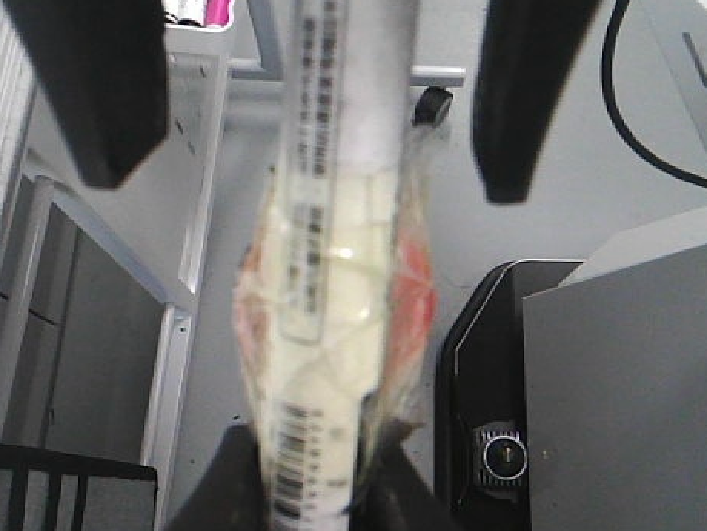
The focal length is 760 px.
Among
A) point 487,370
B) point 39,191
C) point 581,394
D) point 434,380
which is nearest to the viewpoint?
point 39,191

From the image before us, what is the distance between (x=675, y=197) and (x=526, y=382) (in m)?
0.468

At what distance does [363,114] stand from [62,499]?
400 millimetres

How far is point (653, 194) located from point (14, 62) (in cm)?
106.0

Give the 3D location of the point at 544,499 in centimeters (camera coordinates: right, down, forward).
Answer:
(19.9, 24.3, 80.4)

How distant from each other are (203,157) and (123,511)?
0.351 meters

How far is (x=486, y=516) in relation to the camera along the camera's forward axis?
2.911ft

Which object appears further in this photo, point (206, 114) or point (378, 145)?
point (206, 114)

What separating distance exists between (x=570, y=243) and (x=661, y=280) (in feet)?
1.795

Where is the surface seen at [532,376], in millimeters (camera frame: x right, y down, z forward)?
(200, 124, 864)

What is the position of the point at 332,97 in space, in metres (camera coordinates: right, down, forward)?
(-0.002, -0.018, 0.082)

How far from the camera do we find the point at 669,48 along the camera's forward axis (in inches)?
18.19

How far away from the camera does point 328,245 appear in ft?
0.282

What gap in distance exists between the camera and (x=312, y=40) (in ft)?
0.265

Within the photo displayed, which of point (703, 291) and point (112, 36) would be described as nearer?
point (112, 36)

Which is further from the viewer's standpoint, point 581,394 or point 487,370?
point 487,370

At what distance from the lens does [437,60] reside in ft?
4.053

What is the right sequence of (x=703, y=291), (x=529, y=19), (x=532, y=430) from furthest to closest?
(x=532, y=430) > (x=703, y=291) > (x=529, y=19)

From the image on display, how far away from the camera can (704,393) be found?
21.42 inches

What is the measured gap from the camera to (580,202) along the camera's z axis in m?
1.170

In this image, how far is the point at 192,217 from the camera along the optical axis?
27.60 inches

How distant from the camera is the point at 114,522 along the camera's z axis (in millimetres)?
505

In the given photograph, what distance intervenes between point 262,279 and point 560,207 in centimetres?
112.5
